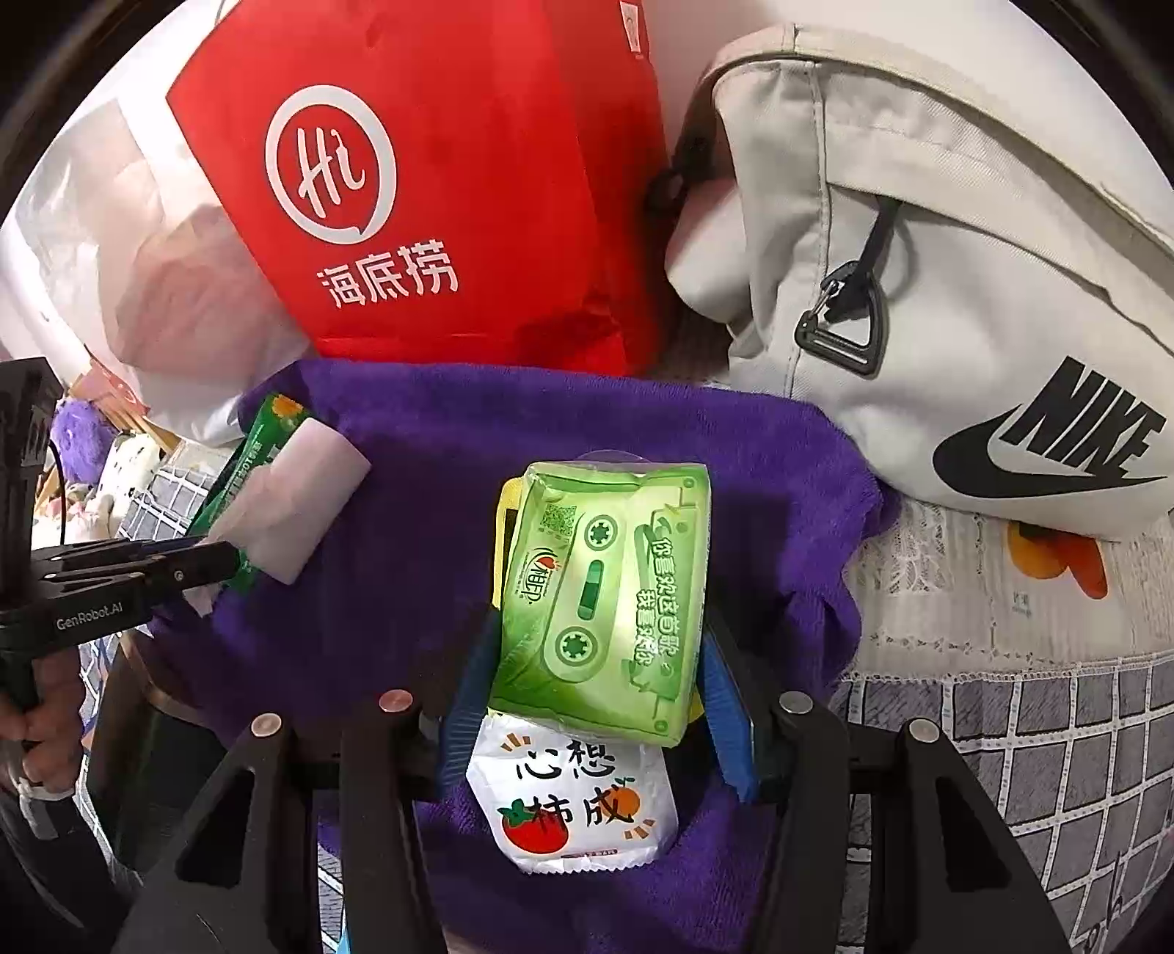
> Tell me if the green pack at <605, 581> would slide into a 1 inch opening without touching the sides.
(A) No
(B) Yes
A
